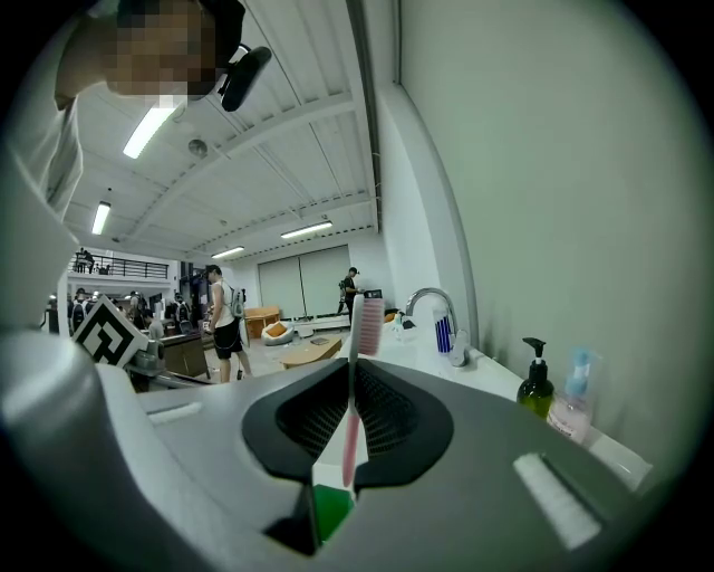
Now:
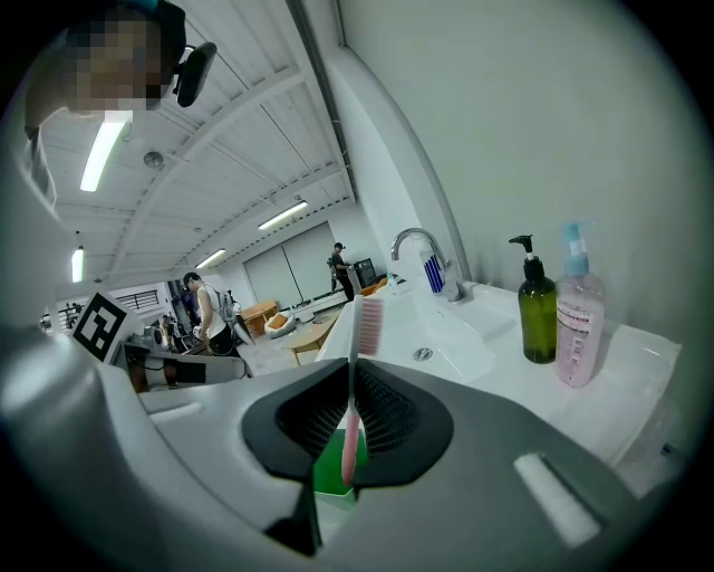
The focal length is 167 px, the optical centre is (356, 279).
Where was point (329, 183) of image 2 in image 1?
[357, 210]
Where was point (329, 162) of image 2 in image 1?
[361, 190]
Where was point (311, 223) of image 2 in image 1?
[332, 243]
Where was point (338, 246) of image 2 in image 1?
[353, 270]
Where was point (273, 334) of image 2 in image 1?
[269, 341]
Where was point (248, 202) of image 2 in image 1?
[277, 210]
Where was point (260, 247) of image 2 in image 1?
[278, 253]
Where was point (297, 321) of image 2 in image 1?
[295, 334]
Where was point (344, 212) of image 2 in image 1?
[365, 239]
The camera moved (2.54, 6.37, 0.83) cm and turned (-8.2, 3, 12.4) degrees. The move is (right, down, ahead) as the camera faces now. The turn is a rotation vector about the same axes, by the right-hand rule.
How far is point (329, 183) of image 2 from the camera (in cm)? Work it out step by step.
In image 1: (357, 210)
Lens distortion: too large to triangulate
Estimated depth ≈ 335.3 cm
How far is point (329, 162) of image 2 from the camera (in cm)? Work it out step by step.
In image 1: (361, 190)
Lens distortion: too large to triangulate
Estimated depth ≈ 267.7 cm
